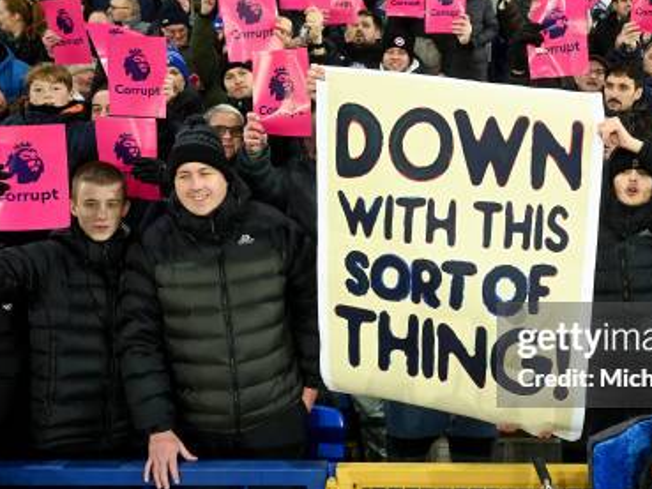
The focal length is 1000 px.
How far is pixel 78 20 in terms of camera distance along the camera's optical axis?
6.35 metres

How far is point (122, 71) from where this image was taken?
4.43m

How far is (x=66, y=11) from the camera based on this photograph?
20.7 ft

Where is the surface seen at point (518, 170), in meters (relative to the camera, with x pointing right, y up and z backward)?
(0.56, 0.21, -2.86)

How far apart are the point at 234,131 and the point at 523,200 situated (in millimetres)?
1924

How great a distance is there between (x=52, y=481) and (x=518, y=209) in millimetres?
1535

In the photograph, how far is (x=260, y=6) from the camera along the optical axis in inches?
211

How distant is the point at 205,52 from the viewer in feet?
22.0

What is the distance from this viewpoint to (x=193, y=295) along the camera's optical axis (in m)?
3.18

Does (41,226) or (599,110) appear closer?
(599,110)

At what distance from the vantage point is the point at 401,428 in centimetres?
374

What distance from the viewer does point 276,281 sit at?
3249 millimetres

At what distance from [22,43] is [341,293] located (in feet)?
15.8

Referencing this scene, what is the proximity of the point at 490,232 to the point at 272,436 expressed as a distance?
3.29 ft

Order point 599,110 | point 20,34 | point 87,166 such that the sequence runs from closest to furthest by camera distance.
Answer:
point 599,110 < point 87,166 < point 20,34

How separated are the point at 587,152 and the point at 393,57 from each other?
11.4ft

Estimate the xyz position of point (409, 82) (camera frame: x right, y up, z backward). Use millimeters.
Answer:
(241, 473, -2896)

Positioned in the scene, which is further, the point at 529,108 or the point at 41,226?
the point at 41,226

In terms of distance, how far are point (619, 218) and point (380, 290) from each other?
0.98 meters

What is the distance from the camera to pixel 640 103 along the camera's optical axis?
5.44 meters

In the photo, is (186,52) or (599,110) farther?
(186,52)

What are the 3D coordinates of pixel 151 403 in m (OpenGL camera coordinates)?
(-0.54, -0.49, -3.15)

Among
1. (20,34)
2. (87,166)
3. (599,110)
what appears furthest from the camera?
(20,34)
